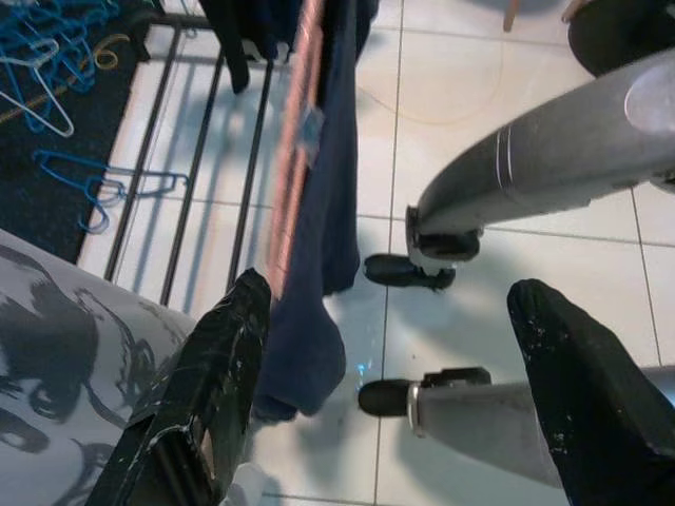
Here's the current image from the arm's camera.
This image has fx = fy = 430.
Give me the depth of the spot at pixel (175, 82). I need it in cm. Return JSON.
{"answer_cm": 100.9}

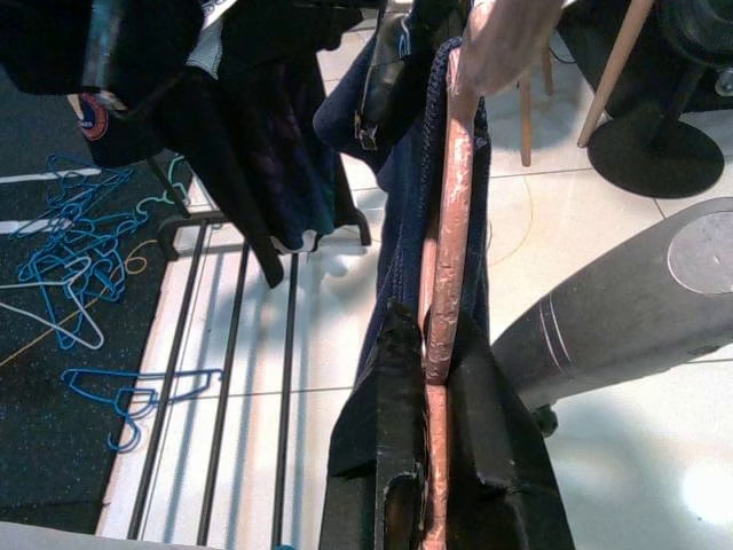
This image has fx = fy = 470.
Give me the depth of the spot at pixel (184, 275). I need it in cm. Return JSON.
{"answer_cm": 109.2}

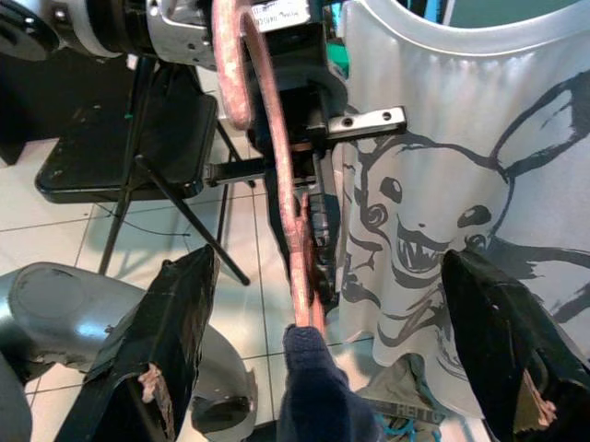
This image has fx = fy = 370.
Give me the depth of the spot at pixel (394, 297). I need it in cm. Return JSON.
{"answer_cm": 52.4}

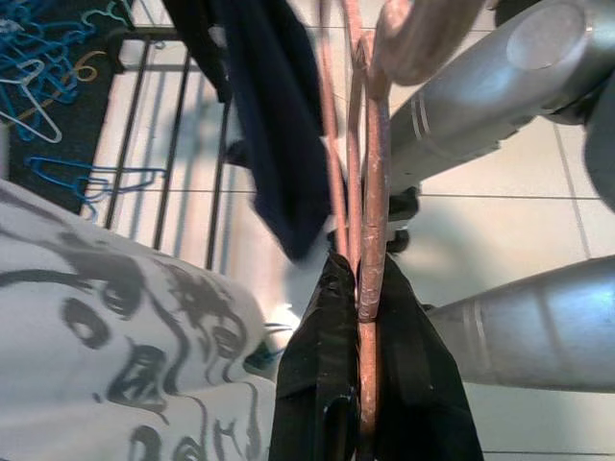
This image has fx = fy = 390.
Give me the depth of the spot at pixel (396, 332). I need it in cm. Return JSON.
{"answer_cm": 6.9}

